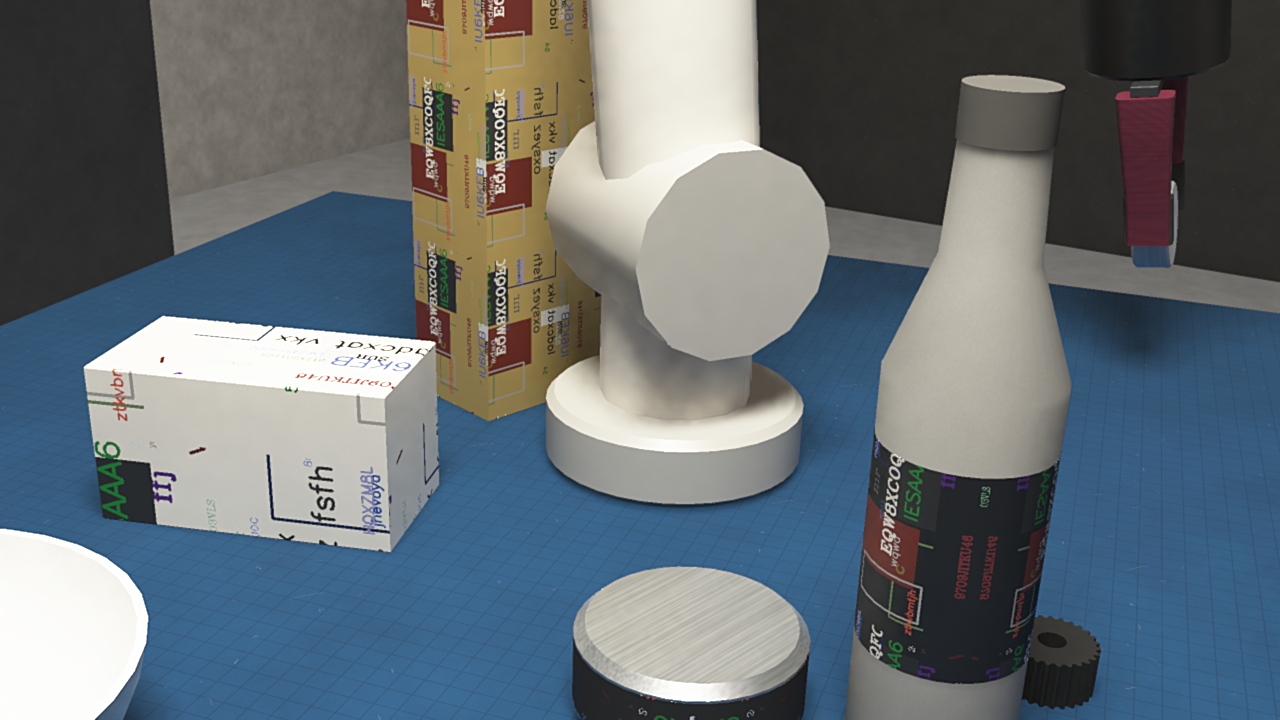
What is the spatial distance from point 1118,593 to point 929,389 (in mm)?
221

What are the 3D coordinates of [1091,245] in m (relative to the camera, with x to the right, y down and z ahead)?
(1.114, -0.283, 3.320)

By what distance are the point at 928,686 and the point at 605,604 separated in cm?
11.9

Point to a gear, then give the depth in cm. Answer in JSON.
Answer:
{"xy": [1060, 664], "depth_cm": 49.2}

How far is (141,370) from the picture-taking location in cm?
58.1

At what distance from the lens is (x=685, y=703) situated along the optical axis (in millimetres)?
444

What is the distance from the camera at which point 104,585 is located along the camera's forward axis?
0.46 metres

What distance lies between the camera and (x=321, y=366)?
23.29 inches

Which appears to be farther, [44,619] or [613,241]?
[613,241]

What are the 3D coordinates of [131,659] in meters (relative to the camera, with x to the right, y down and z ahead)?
(-0.154, 0.091, 0.407)

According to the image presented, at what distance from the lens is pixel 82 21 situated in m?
1.12

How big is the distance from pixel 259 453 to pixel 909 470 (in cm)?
29.6

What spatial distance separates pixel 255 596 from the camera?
55.3 cm

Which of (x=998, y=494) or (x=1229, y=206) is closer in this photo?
(x=998, y=494)

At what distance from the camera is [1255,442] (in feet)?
2.40

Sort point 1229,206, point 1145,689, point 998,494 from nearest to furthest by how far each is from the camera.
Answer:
point 998,494 < point 1145,689 < point 1229,206

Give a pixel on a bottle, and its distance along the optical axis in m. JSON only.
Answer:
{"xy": [967, 434], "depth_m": 0.411}

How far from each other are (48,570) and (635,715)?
21.2 centimetres

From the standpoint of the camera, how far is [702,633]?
47.4 cm
